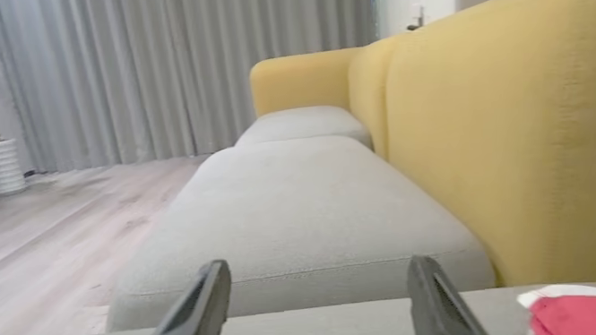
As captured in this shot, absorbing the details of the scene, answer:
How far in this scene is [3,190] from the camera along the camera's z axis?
119.41 inches

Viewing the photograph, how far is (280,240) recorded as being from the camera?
64.9cm

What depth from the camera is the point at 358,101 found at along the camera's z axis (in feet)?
7.511

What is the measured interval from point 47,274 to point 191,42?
2.431m

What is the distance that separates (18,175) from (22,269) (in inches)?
67.53

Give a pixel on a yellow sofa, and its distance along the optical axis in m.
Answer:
(591, 122), 0.493 m

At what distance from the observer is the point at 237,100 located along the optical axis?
12.113 feet

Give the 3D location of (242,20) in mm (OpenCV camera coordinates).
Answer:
(-419, -1104, 3584)

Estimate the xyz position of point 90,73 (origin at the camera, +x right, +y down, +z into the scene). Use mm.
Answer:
(-1626, -720, 3656)

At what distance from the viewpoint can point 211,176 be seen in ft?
3.728

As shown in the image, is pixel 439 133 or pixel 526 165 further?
pixel 439 133

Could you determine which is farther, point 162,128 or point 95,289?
point 162,128

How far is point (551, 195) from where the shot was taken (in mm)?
530

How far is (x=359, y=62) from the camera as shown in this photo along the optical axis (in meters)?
2.260

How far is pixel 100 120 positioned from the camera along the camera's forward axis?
3.711 metres

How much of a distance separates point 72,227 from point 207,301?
2307mm

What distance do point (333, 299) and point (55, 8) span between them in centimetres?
379.3

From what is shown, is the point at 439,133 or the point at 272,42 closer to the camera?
the point at 439,133
